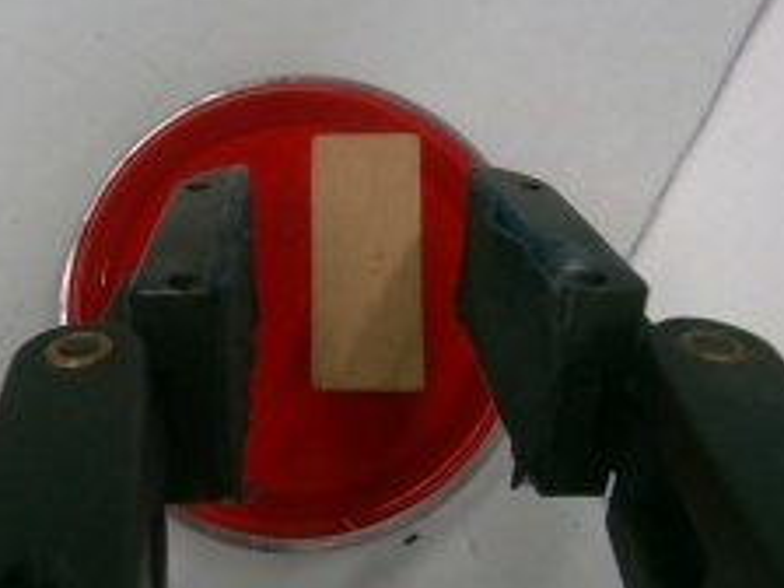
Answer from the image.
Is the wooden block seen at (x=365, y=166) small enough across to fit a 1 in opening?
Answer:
Yep
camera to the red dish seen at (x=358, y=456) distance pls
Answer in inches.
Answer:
It's roughly 4.9 in from the lens.
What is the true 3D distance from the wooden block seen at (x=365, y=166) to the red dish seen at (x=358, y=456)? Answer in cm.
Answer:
It comes to 5.0 cm.
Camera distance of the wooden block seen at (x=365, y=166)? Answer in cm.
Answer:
It's about 9.8 cm away.
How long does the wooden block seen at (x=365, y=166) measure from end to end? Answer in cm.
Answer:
Best guess, 3.3 cm.
